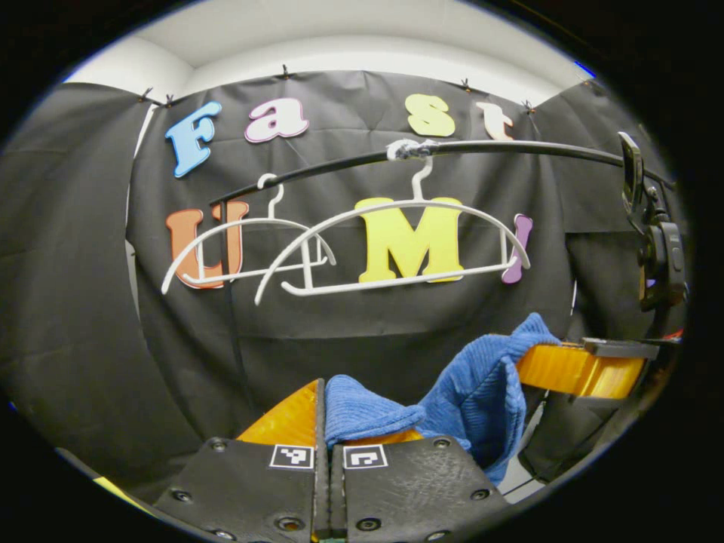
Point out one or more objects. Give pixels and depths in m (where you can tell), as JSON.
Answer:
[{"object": "blue knitted garment", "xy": [477, 392]}, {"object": "black cloth wall", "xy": [76, 264]}, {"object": "black rail", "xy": [492, 147], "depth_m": 0.203}]

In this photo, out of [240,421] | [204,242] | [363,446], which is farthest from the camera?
[240,421]

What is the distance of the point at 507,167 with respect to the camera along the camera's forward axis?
2.163 feet

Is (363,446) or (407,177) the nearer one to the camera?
(363,446)

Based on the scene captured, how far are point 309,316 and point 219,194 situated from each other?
19.12 inches

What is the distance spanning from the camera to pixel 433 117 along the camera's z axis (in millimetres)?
633

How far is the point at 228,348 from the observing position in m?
0.63

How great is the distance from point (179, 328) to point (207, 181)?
54.6 cm

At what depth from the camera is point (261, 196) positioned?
611 mm

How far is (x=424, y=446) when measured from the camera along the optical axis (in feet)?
0.20

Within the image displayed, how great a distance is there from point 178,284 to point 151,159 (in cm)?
53.1

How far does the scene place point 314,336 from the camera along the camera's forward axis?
2.128 ft

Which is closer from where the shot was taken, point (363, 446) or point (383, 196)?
point (363, 446)

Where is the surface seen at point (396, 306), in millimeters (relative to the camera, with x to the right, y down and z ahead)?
(98, 111, 668)

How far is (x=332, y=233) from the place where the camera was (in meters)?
0.64

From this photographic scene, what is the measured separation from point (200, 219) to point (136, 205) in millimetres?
285

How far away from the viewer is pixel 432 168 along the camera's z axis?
2.118ft

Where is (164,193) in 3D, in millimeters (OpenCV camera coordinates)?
(-622, -296, 544)
